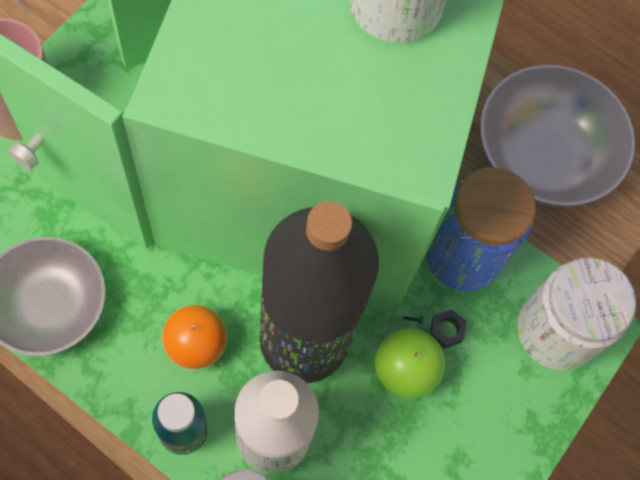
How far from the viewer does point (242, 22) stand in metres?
0.76

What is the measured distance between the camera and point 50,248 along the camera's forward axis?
94.1cm

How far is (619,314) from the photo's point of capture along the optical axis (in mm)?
859

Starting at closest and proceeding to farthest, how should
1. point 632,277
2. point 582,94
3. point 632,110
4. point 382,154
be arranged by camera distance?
point 382,154
point 582,94
point 632,277
point 632,110

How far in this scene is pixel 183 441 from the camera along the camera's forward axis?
2.748 ft

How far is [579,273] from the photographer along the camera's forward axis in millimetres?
870

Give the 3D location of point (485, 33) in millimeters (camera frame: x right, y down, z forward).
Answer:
(131, -164, 767)

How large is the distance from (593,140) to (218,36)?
0.47 meters

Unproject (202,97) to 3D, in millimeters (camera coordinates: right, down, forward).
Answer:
(-88, -107, 729)

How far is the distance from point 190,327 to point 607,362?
1.355ft

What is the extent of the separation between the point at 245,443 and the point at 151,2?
0.44 metres

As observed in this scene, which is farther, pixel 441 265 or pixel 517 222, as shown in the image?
pixel 441 265

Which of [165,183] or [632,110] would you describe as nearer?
[165,183]

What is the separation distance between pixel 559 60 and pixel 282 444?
49.50 inches

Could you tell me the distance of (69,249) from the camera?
3.077ft

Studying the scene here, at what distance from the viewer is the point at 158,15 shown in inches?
38.43

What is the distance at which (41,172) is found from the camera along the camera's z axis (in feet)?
3.14
